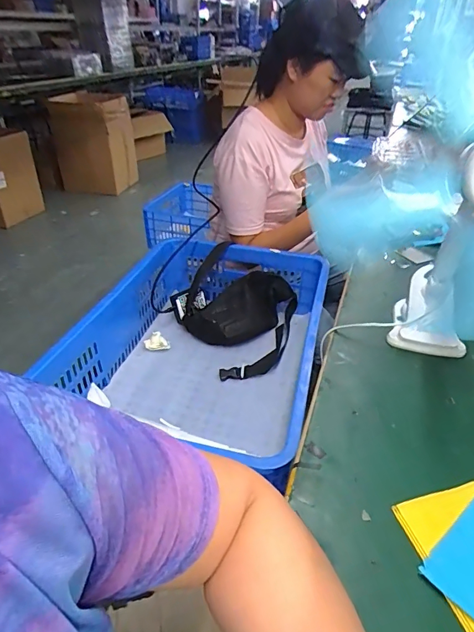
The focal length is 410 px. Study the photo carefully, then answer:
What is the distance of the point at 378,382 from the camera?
57.4cm

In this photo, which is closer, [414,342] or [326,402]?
[326,402]

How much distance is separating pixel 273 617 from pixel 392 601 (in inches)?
5.46

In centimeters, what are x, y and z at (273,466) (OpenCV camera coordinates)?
(4.4, 18.0, 49.3)

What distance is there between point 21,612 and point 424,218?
972mm

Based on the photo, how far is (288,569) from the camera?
302 millimetres

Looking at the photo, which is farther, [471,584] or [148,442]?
[471,584]

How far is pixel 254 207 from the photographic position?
1.082 m

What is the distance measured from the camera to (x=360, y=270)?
86.7 cm

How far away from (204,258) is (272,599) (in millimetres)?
850

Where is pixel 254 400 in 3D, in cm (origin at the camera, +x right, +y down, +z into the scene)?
(3.4, 16.5, 80.4)

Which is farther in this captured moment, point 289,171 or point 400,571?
point 289,171

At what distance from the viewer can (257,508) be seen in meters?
0.337

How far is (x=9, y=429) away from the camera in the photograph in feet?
0.609

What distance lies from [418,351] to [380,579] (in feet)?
1.132

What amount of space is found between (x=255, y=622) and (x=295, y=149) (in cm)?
103.1

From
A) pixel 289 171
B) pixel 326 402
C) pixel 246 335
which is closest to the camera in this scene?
pixel 326 402

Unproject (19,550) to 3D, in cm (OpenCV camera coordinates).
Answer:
(-9.6, 10.4, 18.3)

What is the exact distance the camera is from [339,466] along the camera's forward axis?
0.460 metres

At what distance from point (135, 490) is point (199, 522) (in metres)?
0.071

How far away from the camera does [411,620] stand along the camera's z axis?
0.342 m

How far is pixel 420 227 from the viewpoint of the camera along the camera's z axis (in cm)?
93.2

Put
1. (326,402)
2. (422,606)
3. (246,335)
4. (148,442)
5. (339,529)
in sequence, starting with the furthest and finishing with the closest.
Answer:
(246,335)
(326,402)
(339,529)
(422,606)
(148,442)
